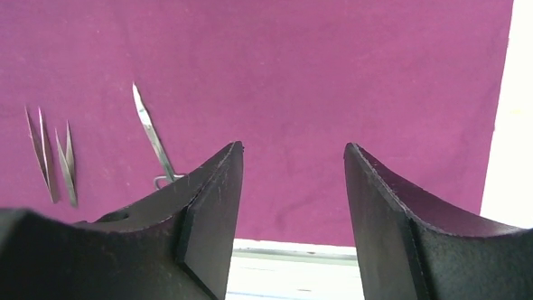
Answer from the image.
Q: Q: lateral offset of the purple cloth at (298,22) from the end effector's fingertips.
A: 3 millimeters to the right
Q: How far does the hand have to reach forward to get level with the purple cloth at (298,22)?
(A) 77 millimeters (B) 299 millimeters (C) 151 millimeters (D) 39 millimeters
A: (C) 151 millimeters
